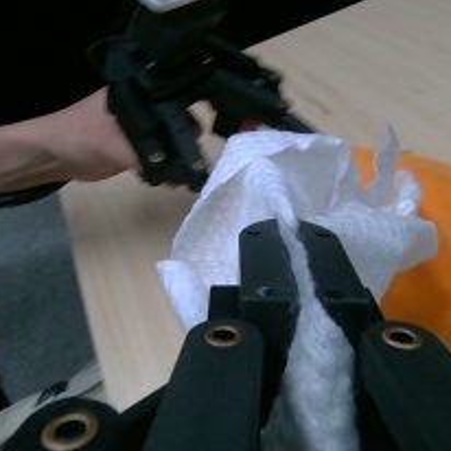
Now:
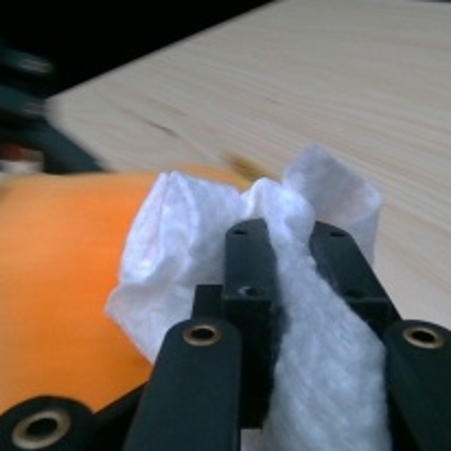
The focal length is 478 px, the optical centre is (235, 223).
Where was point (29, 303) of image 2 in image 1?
hidden
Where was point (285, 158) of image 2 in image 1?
[426, 153]
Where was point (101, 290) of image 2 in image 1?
hidden
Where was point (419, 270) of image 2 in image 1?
out of view
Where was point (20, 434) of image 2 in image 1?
on the gripper
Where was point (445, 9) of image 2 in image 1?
out of view
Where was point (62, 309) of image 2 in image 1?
hidden
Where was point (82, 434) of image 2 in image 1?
on the gripper
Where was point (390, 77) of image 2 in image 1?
out of view
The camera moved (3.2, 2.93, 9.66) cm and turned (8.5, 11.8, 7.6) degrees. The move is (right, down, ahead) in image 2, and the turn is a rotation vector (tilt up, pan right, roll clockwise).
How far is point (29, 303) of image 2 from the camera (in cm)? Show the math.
In image 1: hidden, so can't triangulate
Depth by eye ≈ 11.2 cm
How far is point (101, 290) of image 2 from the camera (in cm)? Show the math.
In image 1: hidden, so can't triangulate
Depth by eye ≈ 11.1 cm
